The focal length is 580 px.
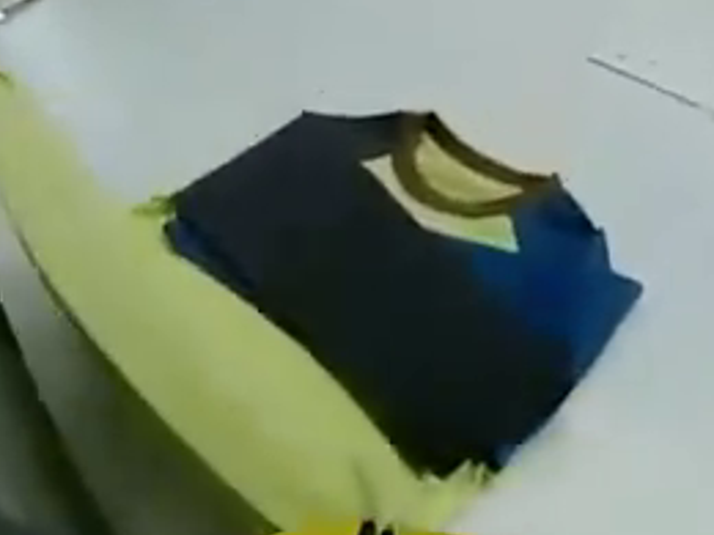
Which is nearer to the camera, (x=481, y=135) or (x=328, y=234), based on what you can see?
(x=328, y=234)

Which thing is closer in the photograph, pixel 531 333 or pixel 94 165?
pixel 531 333

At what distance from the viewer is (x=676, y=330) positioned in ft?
1.017

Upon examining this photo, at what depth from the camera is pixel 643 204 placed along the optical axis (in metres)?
0.387

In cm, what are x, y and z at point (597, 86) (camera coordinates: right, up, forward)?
(22.7, 17.3, 50.2)

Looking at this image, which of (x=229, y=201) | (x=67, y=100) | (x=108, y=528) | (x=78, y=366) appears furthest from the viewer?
(x=67, y=100)

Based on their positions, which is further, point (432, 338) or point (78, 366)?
point (78, 366)

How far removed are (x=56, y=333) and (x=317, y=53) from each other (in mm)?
403

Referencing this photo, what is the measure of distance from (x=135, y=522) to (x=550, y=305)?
10.32 inches

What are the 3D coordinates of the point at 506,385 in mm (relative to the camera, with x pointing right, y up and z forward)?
(77, -61, 292)

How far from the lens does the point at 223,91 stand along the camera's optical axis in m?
0.580

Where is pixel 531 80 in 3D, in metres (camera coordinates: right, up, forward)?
(0.165, 0.179, 0.518)

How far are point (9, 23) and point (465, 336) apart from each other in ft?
3.943

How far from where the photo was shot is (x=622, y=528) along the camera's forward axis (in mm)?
239

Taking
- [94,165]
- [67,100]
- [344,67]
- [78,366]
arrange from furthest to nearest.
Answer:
[67,100]
[344,67]
[94,165]
[78,366]

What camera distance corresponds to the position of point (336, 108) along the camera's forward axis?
0.523 metres

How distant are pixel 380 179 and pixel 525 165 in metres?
0.113

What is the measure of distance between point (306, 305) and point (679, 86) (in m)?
0.425

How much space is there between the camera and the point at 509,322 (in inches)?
12.58

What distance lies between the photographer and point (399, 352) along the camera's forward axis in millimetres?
316

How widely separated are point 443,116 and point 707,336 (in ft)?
0.944

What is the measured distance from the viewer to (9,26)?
999 mm

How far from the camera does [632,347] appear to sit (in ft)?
1.009
